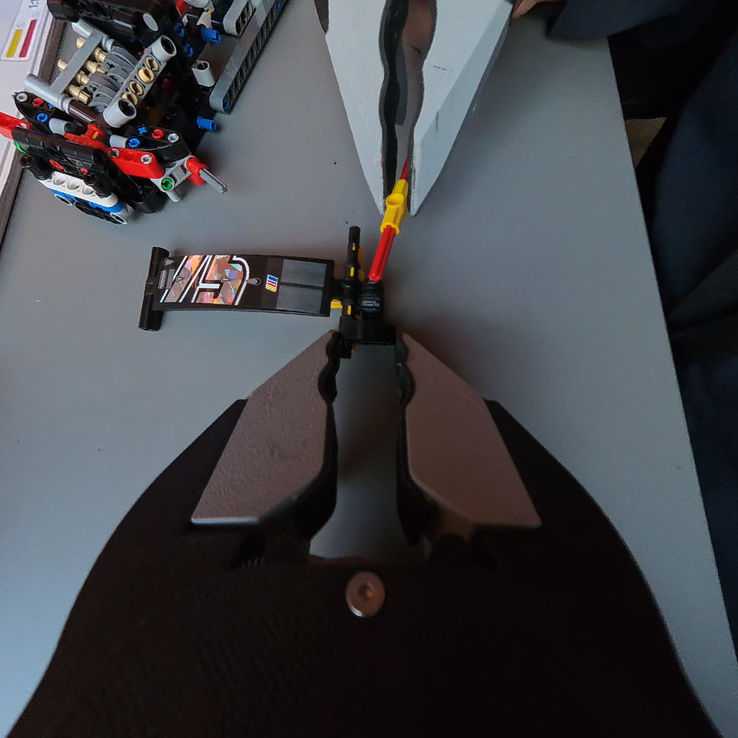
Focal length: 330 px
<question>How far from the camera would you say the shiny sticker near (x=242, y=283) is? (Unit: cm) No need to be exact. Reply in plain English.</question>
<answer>The camera is separated from the shiny sticker near (x=242, y=283) by 14 cm.</answer>
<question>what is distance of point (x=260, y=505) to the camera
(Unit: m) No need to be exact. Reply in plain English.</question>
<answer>Relative to the camera, point (x=260, y=505) sits at a depth of 0.07 m.</answer>
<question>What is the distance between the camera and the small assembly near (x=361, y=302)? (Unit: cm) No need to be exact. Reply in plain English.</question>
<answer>The z-distance from the camera to the small assembly near (x=361, y=302) is 14 cm.</answer>
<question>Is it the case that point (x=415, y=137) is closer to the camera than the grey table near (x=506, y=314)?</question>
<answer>Yes.</answer>
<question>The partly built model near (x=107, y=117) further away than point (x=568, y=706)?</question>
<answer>Yes.</answer>
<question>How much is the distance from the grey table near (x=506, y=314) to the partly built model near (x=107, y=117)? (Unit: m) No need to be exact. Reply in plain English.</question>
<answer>Taking depth into account, the grey table near (x=506, y=314) and the partly built model near (x=107, y=117) are 0.20 m apart.</answer>
